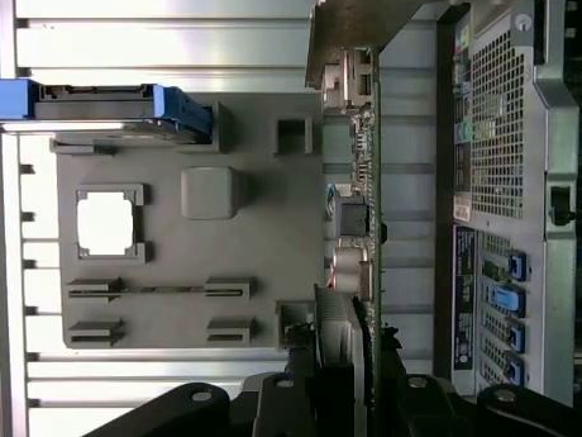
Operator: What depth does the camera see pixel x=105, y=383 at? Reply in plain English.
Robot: Seen from the camera, pixel x=105, y=383 lies at a depth of 43.8 cm.
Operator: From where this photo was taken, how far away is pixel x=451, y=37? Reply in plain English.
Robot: The distance from the camera to pixel x=451, y=37 is 38.2 cm.
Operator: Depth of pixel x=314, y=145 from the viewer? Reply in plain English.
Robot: The estimated depth of pixel x=314, y=145 from the camera is 40.7 cm.
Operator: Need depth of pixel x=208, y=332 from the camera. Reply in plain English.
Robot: Pixel x=208, y=332 sits 40.0 cm from the camera.
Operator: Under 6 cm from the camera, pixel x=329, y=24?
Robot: nope
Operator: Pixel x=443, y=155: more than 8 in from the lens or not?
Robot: yep
